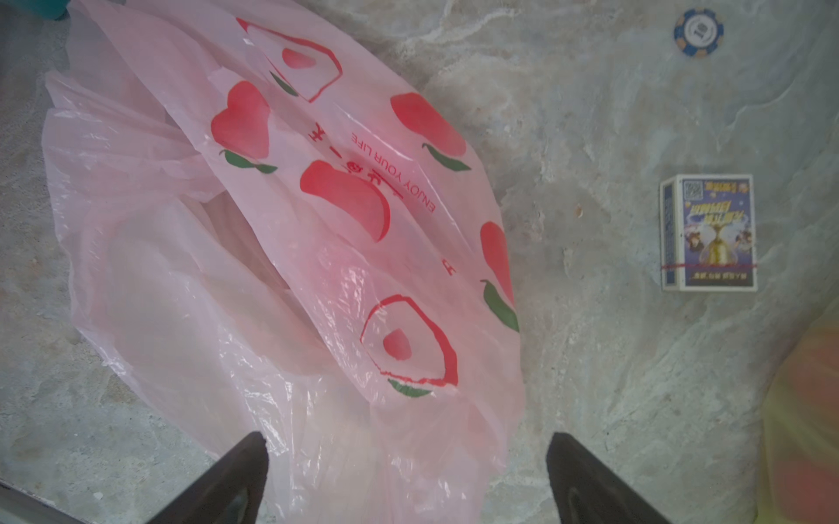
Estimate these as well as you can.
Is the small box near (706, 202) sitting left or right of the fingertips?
right
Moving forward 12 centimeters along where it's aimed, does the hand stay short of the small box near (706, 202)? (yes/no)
yes
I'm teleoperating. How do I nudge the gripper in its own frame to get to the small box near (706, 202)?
right: 24.2 centimeters, up: 3.1 centimeters, forward: 17.8 centimeters
